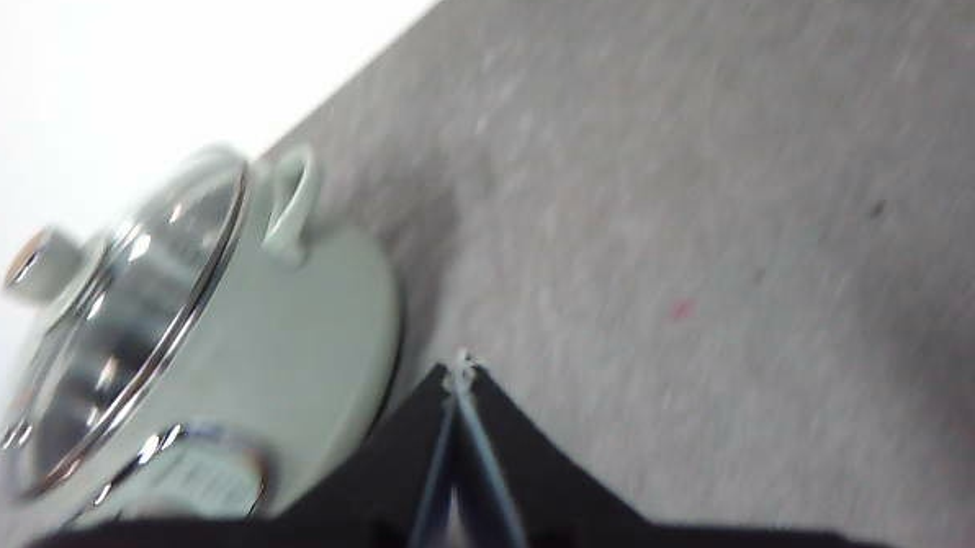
Input: Is it a move to the right to line the TCP up with the pot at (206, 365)?
Output: no
Input: Are my finger tips less than 800 mm off from the lid?
Output: yes
Input: What's the depth to the pot? Give it in mm.
Output: 358 mm
